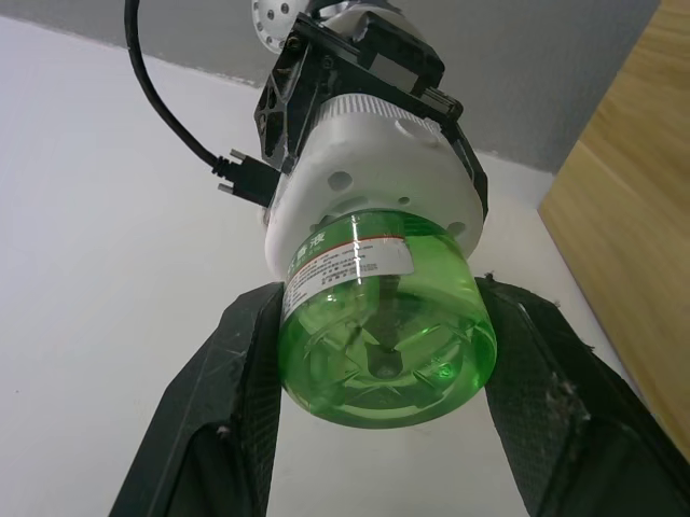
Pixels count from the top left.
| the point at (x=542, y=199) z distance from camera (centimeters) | 58.4 |
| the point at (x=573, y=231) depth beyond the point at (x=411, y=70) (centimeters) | 30.8 |
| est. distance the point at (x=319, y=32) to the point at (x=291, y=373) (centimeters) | 11.5 |
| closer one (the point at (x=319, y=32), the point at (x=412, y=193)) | point at (x=412, y=193) |
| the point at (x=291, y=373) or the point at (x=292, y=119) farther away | point at (x=292, y=119) |
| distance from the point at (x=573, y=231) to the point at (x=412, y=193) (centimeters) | 42.9 |
